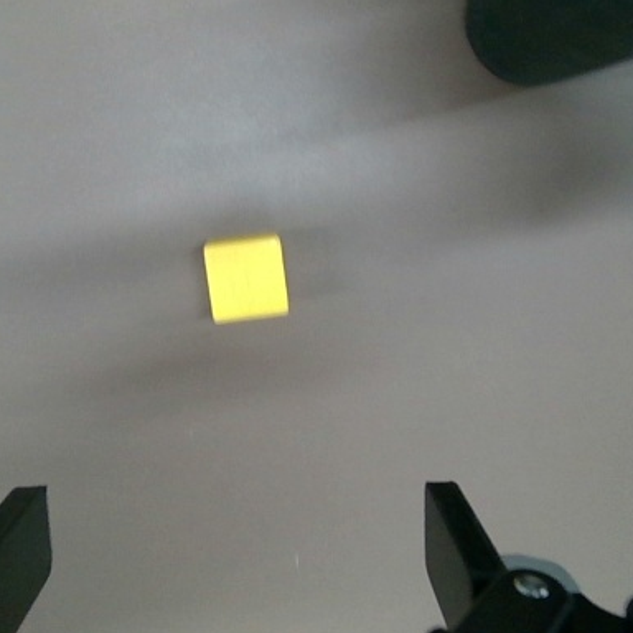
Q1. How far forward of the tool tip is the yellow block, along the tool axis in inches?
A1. Only counting the approach direction, the yellow block is forward of the fingertip plane by 10 inches.

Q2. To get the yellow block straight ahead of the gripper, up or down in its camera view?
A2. To point straight at the yellow block, the robot's hand shifts in its camera picture up.

